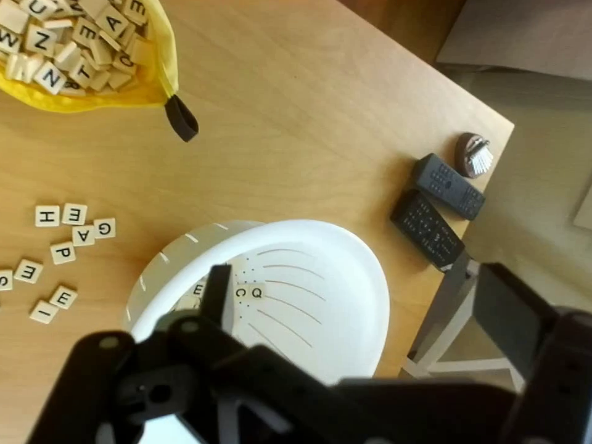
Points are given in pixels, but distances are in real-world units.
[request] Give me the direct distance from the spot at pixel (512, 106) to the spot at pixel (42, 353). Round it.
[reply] 144 centimeters.
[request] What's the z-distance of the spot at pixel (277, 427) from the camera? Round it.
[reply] 8 centimeters.
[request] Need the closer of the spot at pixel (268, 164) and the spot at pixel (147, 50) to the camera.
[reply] The spot at pixel (147, 50).
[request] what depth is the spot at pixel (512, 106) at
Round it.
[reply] 143 centimeters.
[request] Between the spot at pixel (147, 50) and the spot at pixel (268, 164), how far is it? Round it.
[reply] 18 centimeters.
